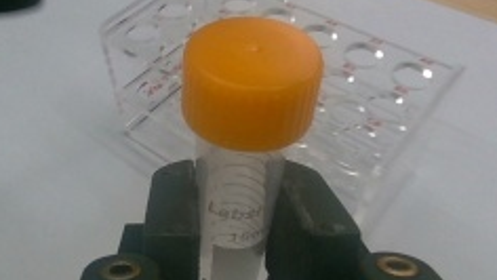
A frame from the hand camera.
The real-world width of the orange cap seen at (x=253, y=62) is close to 1.9 centimeters.
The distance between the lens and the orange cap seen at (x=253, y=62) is 6.5 centimeters.
